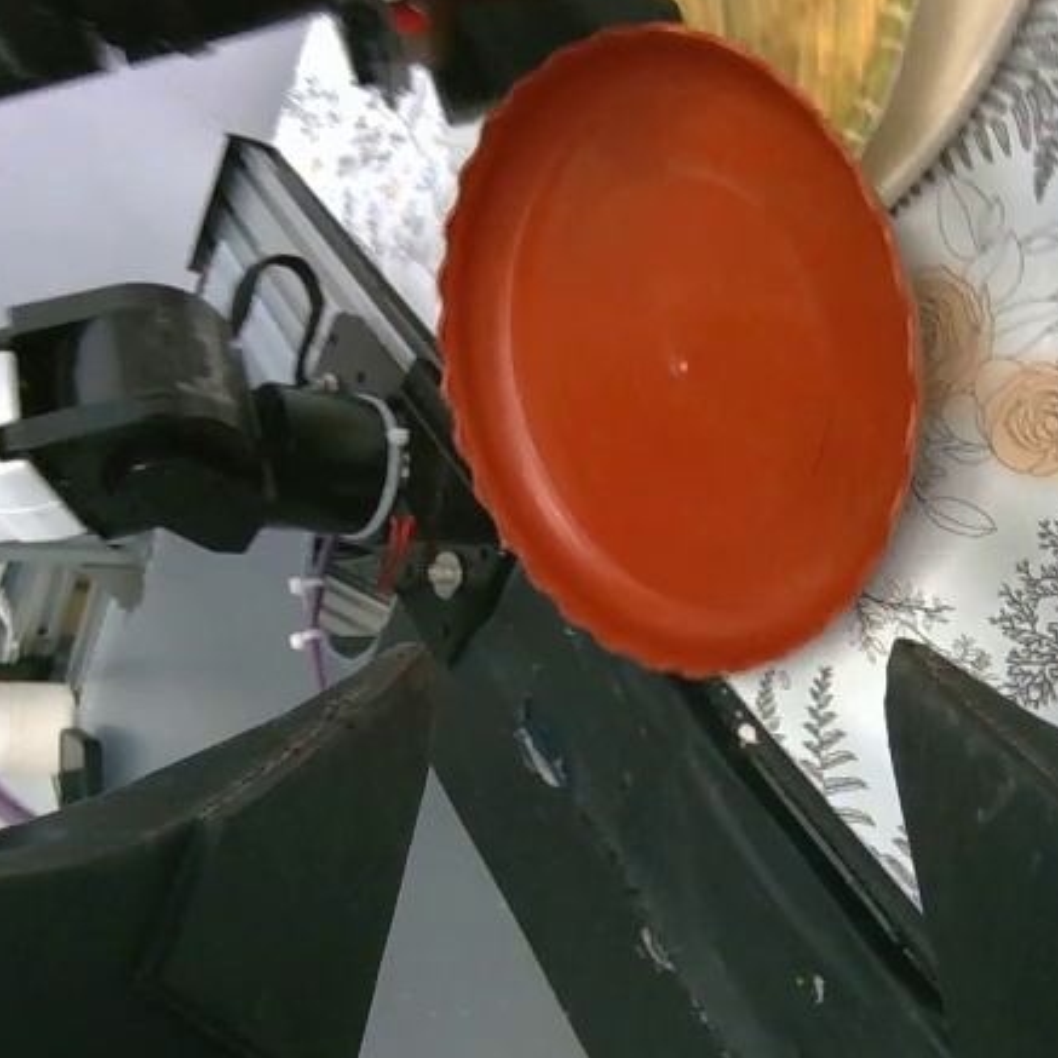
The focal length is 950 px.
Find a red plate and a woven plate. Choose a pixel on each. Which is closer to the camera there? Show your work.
Red plate: pixel (681, 383), depth ≈ 27.9 cm
Woven plate: pixel (826, 15), depth ≈ 25.1 cm
Depths: 25.1 < 27.9
Closer: woven plate
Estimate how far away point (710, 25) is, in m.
0.290
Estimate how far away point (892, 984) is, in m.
0.245
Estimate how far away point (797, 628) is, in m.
0.254
